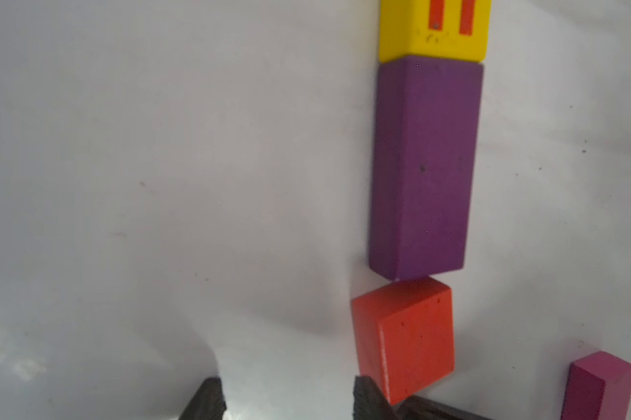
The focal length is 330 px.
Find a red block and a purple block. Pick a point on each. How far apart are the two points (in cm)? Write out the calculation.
Red block: at (401, 317), depth ≈ 9.8 cm
Purple block: at (427, 88), depth ≈ 8.7 cm
Difference across the image ≈ 6.1 cm
Depth difference = 9.8 - 8.7 = 1.1 cm
Distance = √(difference across the image² + depth difference²) = √(6.1² + 1.1²) = 6.2 cm
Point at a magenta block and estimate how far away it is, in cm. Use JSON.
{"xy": [600, 386], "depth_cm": 15.7}
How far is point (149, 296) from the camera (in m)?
0.085
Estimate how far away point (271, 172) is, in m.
0.091
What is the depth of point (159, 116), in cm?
7.8
